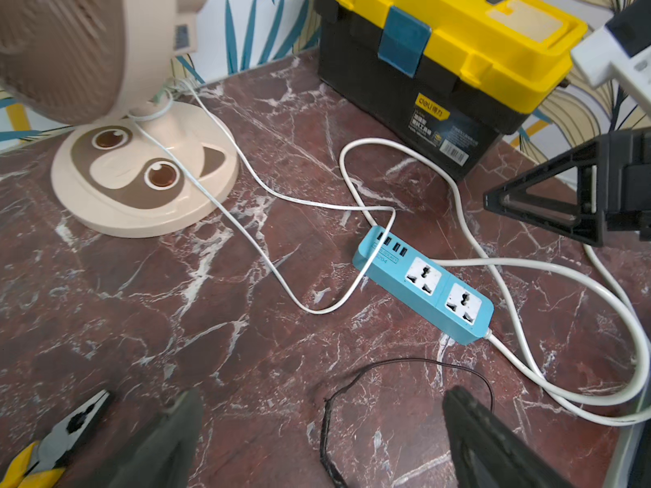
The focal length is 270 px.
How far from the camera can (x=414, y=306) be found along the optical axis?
0.318 meters

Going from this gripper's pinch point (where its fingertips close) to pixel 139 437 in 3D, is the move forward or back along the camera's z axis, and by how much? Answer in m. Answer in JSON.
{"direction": "back", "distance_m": 0.025}

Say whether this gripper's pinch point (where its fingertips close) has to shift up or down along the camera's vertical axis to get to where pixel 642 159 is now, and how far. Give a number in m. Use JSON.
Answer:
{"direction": "up", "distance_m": 0.098}

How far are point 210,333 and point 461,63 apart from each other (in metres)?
0.407

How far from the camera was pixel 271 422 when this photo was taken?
9.91 inches

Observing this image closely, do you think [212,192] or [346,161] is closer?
[212,192]

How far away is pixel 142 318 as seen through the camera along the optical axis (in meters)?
0.278

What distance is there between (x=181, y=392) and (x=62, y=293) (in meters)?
0.162

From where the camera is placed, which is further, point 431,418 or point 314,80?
point 314,80

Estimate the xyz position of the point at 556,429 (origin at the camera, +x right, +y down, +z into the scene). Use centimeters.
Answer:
(23.7, 17.8, 28.4)

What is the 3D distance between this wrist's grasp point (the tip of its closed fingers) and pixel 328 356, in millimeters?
200

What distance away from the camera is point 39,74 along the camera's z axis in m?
0.196

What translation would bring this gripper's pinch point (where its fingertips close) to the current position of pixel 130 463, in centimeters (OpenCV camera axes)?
(-4.3, -0.3, -3.4)

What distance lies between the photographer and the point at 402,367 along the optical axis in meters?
0.292

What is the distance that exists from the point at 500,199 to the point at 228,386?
0.942 ft

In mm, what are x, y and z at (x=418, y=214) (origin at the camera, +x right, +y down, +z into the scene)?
(134, -40, 397)

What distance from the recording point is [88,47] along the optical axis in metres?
0.172

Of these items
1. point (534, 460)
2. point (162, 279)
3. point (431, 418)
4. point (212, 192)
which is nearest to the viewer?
point (534, 460)

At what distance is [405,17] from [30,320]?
52.3cm

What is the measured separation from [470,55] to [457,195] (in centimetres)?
16.5

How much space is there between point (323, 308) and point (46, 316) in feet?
0.909

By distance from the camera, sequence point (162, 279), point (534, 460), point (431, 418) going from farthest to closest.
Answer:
point (162, 279) → point (431, 418) → point (534, 460)

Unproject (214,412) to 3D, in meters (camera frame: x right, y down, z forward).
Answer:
(-0.101, 0.144, 0.249)

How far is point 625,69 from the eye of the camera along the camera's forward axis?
18.6 centimetres

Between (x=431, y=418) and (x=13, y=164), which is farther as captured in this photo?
(x=13, y=164)

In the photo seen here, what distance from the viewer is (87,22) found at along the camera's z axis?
0.532 feet

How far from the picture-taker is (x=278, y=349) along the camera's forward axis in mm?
283
